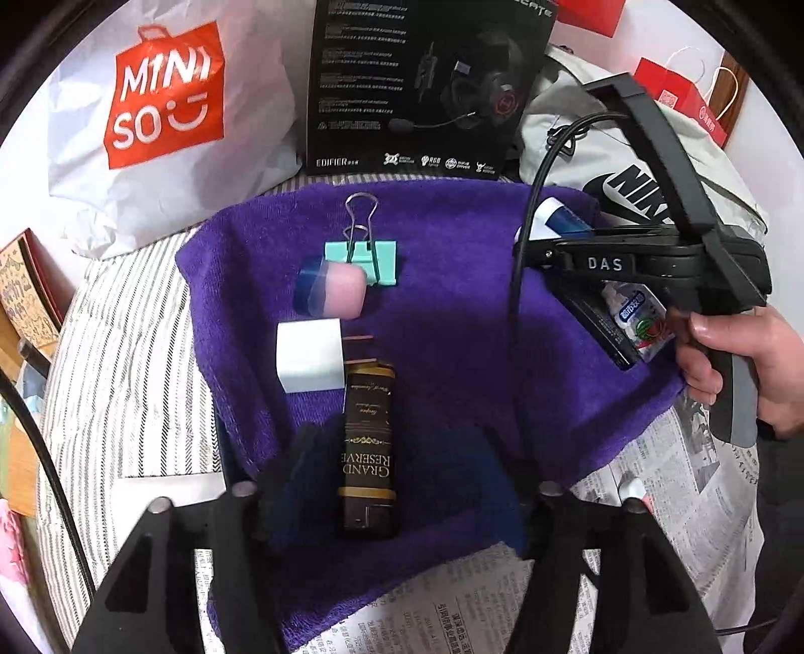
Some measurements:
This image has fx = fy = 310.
Check which of the pink-and-blue eraser and the teal binder clip is farther from the camera. Format: JSON
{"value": "teal binder clip"}
Check which of the white charger and the purple towel is farther from the camera. Format: JSON
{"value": "purple towel"}
What's the dark Grand Reserve box's width? Answer in metres. Roughly is fine. Format: JSON
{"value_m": 0.02}
depth of the dark Grand Reserve box
Answer in metres. Roughly is fine. Format: JSON
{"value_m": 0.12}
need distance the purple towel near (453, 312) to the dark Grand Reserve box near (368, 448)
Answer in metres. Roughly is fine. Format: JSON
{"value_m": 0.10}
How far is the white charger near (309, 360) to the teal binder clip near (367, 252)? Answer in metres. Roughly is fine. Format: JSON
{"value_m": 0.08}
